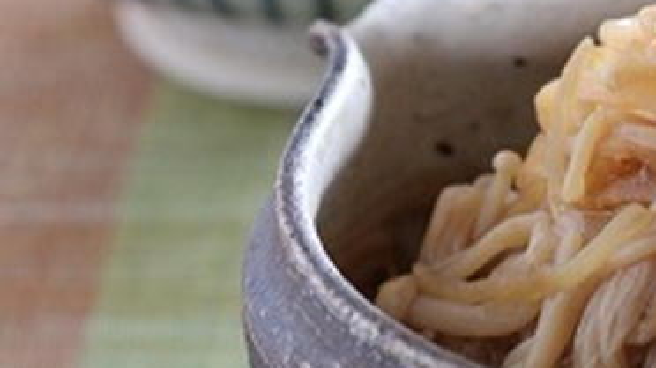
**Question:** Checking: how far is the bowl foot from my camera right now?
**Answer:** 50.5cm

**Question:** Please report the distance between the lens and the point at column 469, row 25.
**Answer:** 39.6cm

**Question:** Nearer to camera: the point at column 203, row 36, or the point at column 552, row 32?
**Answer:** the point at column 552, row 32

